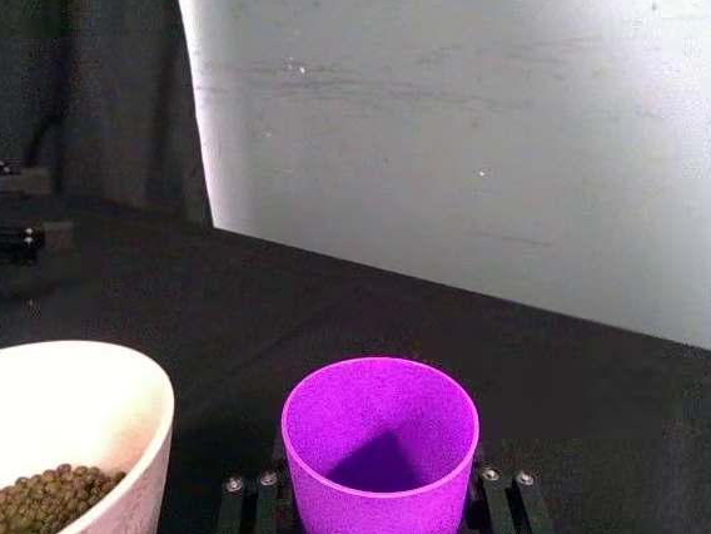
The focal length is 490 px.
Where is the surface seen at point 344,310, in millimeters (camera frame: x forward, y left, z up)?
(423, 9, -37)

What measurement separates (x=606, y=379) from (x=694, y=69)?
41.7 cm

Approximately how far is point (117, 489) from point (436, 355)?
0.813 ft

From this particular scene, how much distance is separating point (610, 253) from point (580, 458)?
45.9 centimetres

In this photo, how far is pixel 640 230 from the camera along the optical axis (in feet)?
2.079

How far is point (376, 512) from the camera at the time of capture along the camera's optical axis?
0.388 ft

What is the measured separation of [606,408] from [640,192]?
1.336 feet

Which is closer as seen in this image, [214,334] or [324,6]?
[214,334]

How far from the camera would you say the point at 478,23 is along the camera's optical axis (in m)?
0.647

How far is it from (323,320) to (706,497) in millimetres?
265

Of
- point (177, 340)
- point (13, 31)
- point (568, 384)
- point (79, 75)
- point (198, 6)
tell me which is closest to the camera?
point (568, 384)

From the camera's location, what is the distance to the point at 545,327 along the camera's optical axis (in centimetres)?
39.1

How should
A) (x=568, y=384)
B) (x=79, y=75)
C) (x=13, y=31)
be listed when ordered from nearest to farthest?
1. (x=568, y=384)
2. (x=13, y=31)
3. (x=79, y=75)

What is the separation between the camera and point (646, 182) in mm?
610

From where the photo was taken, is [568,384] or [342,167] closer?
[568,384]

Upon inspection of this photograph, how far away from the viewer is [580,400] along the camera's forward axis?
31.7 cm

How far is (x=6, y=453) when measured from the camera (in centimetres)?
22.6

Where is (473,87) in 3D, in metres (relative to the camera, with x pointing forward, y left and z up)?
(0.679, -0.163, 0.248)

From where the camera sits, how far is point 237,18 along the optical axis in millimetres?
851

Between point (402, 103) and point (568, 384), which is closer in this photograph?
point (568, 384)

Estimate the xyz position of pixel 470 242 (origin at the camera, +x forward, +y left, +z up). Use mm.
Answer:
(764, -176, 38)

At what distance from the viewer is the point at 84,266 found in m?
0.509

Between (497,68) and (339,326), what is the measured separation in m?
0.451
